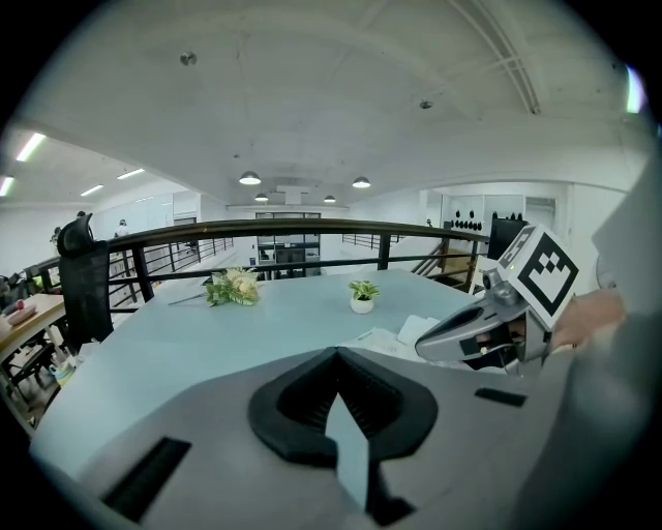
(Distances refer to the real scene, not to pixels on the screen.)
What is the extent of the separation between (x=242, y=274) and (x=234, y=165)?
5.33m

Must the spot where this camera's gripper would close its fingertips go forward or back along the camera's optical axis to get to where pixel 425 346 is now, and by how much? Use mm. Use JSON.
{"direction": "forward", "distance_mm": 45}

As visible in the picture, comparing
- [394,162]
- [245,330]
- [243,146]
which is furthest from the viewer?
[394,162]

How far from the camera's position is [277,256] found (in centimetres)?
697.5

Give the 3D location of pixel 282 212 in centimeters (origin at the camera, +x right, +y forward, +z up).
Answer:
(-219.5, 629.5, 233.8)

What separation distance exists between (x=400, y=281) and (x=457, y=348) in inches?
22.51

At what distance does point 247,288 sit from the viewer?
1.381 feet

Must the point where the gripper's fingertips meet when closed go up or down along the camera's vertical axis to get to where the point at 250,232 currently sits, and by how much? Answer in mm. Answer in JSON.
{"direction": "up", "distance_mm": 213}

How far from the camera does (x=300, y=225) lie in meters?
0.72

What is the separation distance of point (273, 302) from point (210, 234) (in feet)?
1.55

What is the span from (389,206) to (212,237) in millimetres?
5220

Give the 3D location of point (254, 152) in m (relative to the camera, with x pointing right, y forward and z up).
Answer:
(-2.183, 3.459, 3.163)

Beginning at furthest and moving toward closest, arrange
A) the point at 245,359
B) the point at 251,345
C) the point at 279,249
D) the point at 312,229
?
the point at 279,249 > the point at 312,229 > the point at 251,345 > the point at 245,359

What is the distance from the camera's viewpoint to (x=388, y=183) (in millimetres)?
4566

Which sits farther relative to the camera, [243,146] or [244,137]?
[243,146]

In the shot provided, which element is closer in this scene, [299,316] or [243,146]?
[299,316]

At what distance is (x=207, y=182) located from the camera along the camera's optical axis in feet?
10.62

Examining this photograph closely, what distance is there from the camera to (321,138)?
10.606 ft

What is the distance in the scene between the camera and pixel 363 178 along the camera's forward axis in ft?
13.04

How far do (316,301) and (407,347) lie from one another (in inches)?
11.62

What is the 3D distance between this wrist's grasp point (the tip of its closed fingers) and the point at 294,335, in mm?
237

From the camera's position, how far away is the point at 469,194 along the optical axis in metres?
3.64

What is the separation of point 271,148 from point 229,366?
4908 mm

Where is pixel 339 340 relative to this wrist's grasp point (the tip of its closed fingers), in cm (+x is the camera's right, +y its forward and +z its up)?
(0.3, 18.9, -9.4)

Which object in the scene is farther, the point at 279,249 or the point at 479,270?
the point at 279,249

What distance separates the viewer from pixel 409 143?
304.5 cm

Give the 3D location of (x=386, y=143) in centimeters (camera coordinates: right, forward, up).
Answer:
(134.7, 330.4, 321.2)
